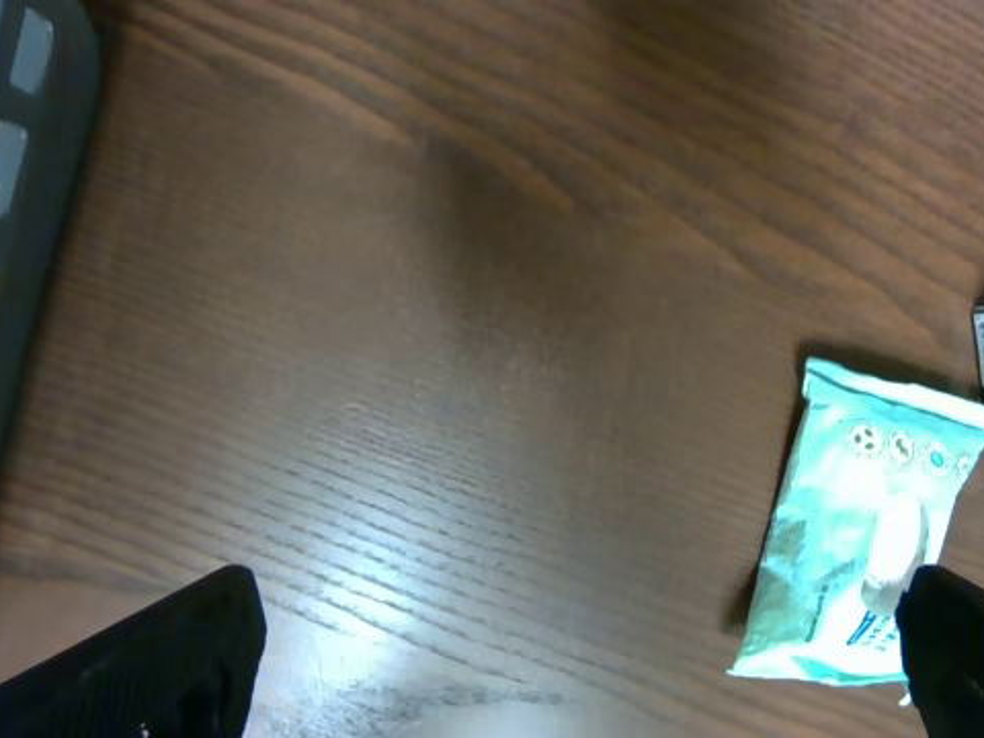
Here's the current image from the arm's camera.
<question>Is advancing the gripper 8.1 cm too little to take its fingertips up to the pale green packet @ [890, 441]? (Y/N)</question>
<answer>Y</answer>
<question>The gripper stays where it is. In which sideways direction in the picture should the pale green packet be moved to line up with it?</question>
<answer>left</answer>
